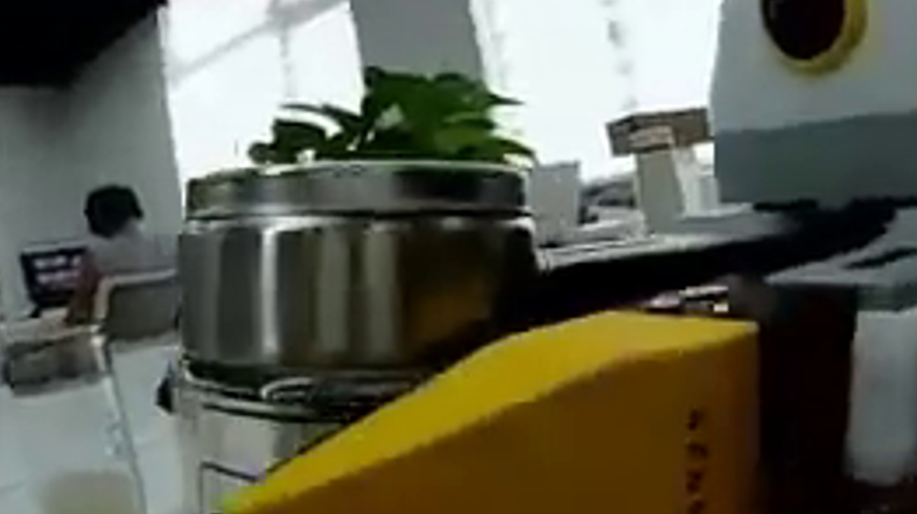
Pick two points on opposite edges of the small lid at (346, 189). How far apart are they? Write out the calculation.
Real size ~ 3.7 cm
Edge pixels: (190, 191), (523, 187)
Size in the image = sqrt((523 - 190)**2 + (191 - 187)**2) = 333 px
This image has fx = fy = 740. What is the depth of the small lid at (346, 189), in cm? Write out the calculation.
Depth = focal length * real size / size in the image = 740 * 3.7 / 333 = 8.2 cm
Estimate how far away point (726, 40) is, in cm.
14.1
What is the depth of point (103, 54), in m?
4.959
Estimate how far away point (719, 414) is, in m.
0.054
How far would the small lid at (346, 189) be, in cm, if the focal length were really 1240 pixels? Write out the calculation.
Depth = focal length * real size / size in the image = 1240 * 3.7 / 333 = 13.8 cm
